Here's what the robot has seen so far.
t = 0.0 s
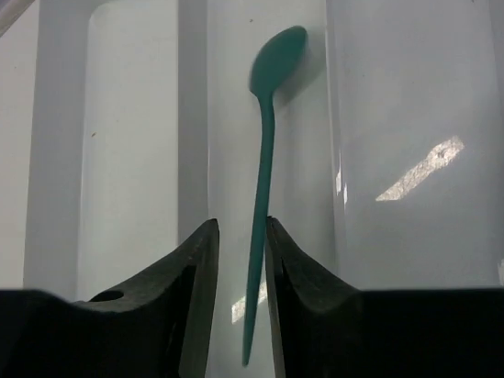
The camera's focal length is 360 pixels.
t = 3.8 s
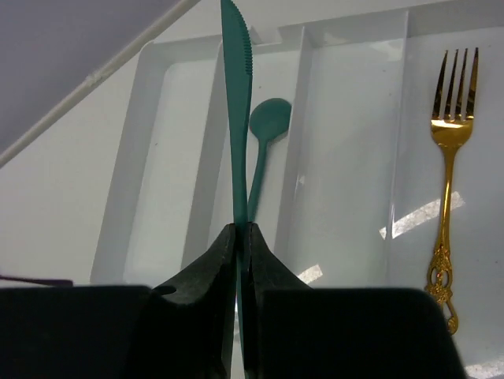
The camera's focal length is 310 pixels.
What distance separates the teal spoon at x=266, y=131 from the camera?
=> 28.4 cm.
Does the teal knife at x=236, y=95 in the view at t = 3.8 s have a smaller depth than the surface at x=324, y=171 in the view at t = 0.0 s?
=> Yes.
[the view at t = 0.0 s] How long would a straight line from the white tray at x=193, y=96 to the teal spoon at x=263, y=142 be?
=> 5.1 cm.
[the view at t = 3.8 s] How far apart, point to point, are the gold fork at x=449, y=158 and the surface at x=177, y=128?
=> 26.0 cm.
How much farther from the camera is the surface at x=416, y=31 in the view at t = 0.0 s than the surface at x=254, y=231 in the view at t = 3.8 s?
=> 5.3 cm.
